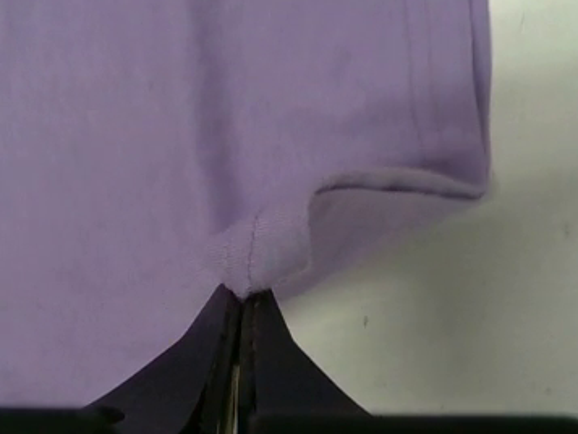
the surface at (102, 221) distance from viewpoint (m) = 0.24
the surface at (379, 13) depth (from camera) (m) = 0.20
direct distance the surface at (102, 221)–the surface at (214, 399) (m) = 0.17
the surface at (214, 399) camera distance (m) = 0.08
the surface at (522, 94) camera distance (m) = 0.20
lens-to-surface at (159, 2) distance (m) = 0.21
